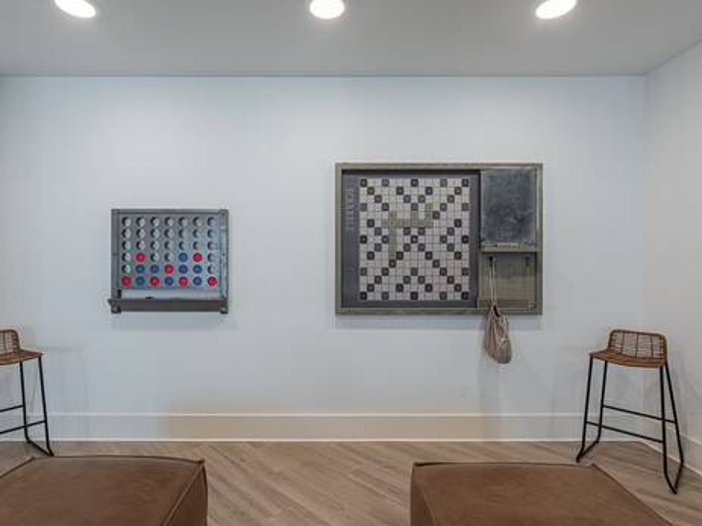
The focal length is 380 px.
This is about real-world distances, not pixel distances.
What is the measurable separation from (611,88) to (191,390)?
10.8 feet

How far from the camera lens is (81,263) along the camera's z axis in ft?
7.67

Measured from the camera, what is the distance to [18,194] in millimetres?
2302

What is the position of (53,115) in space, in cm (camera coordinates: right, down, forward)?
(-190, -94, 232)

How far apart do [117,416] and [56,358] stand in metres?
0.54

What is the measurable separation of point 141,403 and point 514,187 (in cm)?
272

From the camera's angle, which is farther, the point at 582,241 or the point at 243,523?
the point at 582,241

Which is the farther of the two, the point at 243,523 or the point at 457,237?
the point at 457,237

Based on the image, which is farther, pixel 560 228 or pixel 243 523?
pixel 560 228

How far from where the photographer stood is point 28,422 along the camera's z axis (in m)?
2.27

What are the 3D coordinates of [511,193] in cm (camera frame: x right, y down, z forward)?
(99, -43, 248)

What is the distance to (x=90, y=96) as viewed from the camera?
2.34 meters

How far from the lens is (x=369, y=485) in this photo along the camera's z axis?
6.51 ft

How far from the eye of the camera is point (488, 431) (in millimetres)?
2518

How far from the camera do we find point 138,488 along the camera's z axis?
49.0 inches

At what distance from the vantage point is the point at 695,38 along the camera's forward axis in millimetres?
2198

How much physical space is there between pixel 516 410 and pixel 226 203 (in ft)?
7.44

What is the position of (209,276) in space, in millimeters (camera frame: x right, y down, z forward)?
(-898, 87, 2357)

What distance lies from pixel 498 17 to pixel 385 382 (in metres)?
2.09

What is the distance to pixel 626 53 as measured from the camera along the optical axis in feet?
7.60

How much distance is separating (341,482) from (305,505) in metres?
0.26
